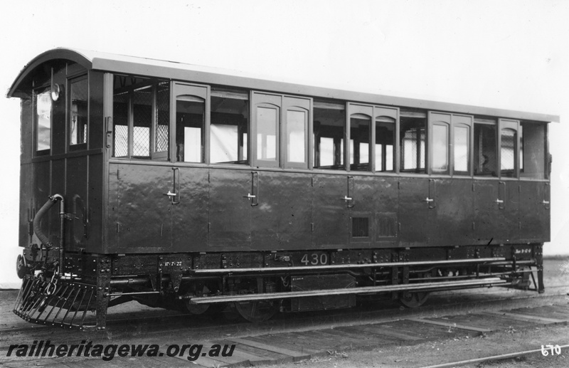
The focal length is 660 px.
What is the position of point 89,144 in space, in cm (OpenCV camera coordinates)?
(-247, -50, 832)

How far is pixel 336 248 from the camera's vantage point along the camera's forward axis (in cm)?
1022

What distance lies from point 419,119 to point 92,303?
6.22 meters

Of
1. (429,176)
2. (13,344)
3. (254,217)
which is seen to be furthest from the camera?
(429,176)

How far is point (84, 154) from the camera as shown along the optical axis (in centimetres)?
841

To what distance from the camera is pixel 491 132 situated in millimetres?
12289

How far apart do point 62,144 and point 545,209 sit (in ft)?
30.5

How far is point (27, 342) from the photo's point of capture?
26.8 ft

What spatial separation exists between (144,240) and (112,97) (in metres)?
1.83

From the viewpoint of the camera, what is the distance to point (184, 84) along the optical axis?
866 cm

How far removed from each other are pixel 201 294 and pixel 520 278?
693 centimetres

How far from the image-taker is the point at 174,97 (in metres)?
8.57

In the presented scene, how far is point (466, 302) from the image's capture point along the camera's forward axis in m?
12.3

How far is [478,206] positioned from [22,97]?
8020 millimetres

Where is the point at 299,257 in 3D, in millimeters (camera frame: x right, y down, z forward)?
(232, 1111, 9977)

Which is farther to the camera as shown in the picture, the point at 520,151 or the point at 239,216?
the point at 520,151

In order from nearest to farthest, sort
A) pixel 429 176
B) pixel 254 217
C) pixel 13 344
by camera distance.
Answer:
pixel 13 344 < pixel 254 217 < pixel 429 176

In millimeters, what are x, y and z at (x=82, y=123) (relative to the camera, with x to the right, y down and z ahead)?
(-2698, -806, 8773)

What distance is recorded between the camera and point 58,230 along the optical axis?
8.96m

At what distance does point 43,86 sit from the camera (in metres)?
9.60

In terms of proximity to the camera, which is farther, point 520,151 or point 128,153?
point 520,151

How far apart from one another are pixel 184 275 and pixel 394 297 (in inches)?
157

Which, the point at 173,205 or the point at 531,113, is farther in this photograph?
the point at 531,113
